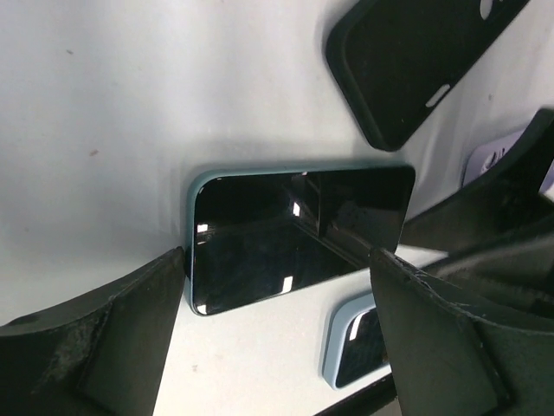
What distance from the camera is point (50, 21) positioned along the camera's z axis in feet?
0.333

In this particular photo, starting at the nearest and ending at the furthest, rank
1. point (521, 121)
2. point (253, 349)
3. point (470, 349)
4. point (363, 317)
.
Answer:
point (470, 349) → point (253, 349) → point (363, 317) → point (521, 121)

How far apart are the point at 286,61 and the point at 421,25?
80 millimetres

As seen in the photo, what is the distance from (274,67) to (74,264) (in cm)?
11.4

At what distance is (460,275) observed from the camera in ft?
0.557

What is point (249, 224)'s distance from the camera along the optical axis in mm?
158

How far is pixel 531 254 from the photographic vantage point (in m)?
0.156

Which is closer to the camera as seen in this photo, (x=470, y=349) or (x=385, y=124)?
(x=470, y=349)

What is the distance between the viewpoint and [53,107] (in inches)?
4.30

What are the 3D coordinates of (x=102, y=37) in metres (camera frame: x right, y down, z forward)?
(-0.058, -0.057, 0.110)

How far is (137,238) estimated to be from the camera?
0.140 metres

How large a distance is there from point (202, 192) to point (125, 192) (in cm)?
2.9

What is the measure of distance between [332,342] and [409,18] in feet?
0.658

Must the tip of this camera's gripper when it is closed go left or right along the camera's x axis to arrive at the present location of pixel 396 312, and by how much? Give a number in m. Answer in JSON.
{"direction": "right", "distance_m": 0.042}

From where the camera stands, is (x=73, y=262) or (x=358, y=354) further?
(x=358, y=354)

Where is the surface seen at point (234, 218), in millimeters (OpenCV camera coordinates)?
(-21, 4, 152)

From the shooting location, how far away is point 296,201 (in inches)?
6.61

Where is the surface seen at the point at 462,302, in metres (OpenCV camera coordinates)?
(0.046, 0.023, 0.084)

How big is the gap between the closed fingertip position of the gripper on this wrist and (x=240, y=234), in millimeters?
19

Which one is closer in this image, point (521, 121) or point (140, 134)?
point (140, 134)

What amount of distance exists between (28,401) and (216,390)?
0.153 metres

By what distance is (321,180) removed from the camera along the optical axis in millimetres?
172

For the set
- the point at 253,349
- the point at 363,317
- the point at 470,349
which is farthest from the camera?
the point at 363,317

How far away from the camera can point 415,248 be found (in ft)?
0.776

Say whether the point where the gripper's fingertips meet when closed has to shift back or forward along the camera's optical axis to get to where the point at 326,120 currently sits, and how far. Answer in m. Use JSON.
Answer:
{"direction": "forward", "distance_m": 0.022}

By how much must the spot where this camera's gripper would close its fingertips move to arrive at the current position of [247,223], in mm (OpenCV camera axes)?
(-13, -12, 7)

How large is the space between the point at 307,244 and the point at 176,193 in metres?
0.076
